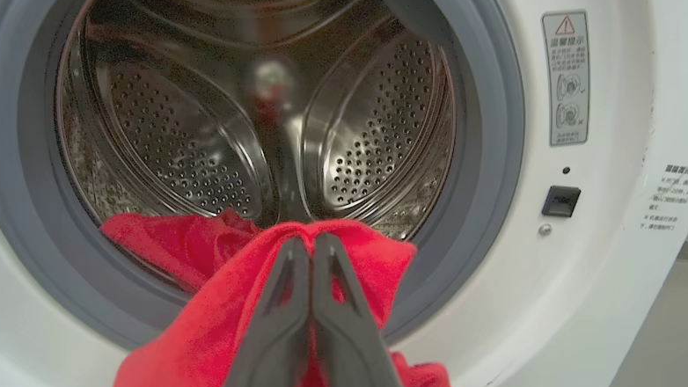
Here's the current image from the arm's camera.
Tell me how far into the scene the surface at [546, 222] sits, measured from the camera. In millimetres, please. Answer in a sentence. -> The camera is separated from the surface at [546, 222] by 285 mm.
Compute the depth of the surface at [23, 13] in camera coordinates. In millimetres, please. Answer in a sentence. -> In this image, the depth of the surface at [23, 13] is roughly 176 mm.
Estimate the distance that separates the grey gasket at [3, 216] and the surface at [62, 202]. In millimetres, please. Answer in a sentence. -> The distance of the grey gasket at [3, 216] from the surface at [62, 202] is about 40 mm.
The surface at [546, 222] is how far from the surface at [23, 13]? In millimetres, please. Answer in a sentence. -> As the crow flies, the surface at [23, 13] to the surface at [546, 222] is 310 mm.
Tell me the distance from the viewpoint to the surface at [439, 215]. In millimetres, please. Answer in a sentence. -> The surface at [439, 215] sits 305 mm from the camera.
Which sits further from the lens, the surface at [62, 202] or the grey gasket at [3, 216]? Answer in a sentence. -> Comparing the grey gasket at [3, 216] with the surface at [62, 202], the object at greater depth is the surface at [62, 202].
